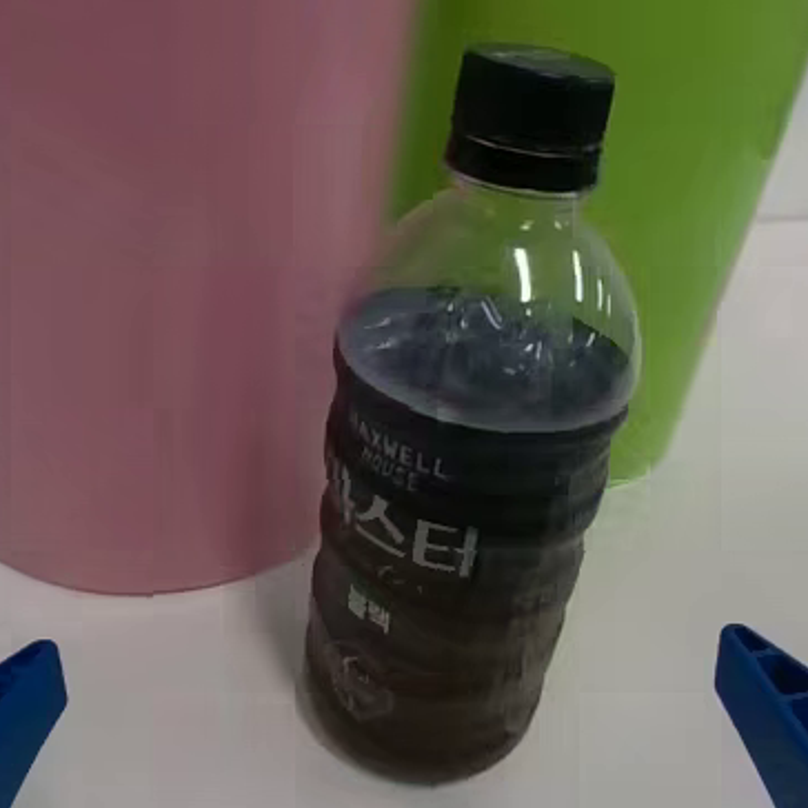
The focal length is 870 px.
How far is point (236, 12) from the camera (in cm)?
19.5
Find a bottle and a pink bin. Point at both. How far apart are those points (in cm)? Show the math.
Bottle: pixel (473, 416), depth ≈ 17.2 cm
Pink bin: pixel (134, 114), depth ≈ 20.1 cm
Gap in the image plane ≈ 10.3 cm
Depth gap = 20.1 − 17.2 = 2.9 cm
Total distance = √(gap in the image plane² + depth gap²) = √(10.3² + 2.9²) = 10.7 cm
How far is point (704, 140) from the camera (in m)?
0.29
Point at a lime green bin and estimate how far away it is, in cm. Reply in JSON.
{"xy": [711, 16], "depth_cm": 26.7}
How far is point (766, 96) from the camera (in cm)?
29.3
